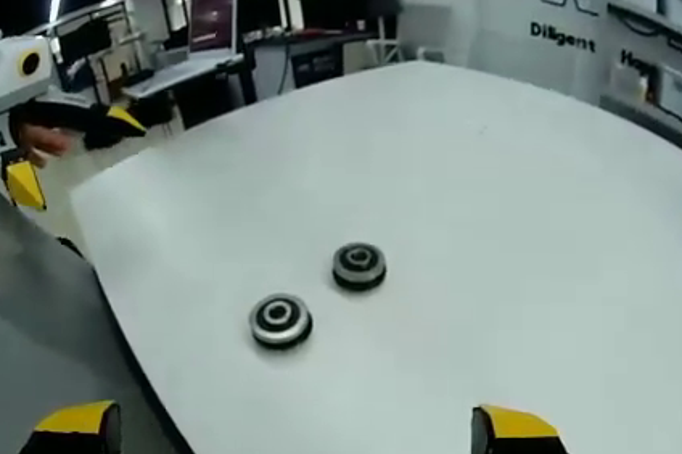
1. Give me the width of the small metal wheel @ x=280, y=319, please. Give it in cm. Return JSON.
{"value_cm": 4.1}
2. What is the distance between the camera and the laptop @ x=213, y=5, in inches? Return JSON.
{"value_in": 27.7}
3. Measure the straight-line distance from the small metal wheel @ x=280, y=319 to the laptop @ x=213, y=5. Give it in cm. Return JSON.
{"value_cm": 84.5}
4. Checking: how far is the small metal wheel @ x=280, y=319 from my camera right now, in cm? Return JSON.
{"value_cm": 22.6}
